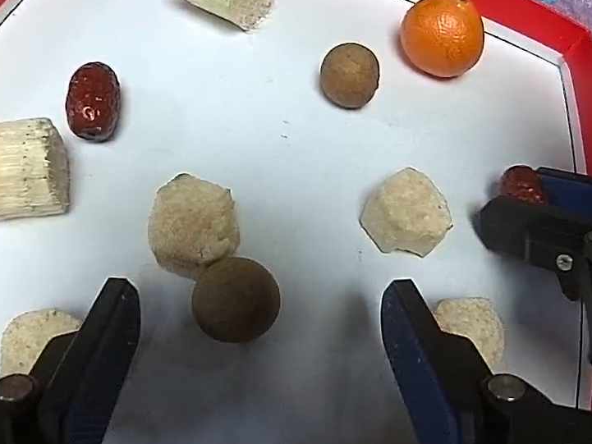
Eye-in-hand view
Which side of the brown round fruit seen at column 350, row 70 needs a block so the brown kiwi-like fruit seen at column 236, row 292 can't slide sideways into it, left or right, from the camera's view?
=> Left.
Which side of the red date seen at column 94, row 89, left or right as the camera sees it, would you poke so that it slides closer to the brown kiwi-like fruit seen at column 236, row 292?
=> Left.
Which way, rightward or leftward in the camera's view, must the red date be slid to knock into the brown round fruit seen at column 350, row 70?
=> Rightward.
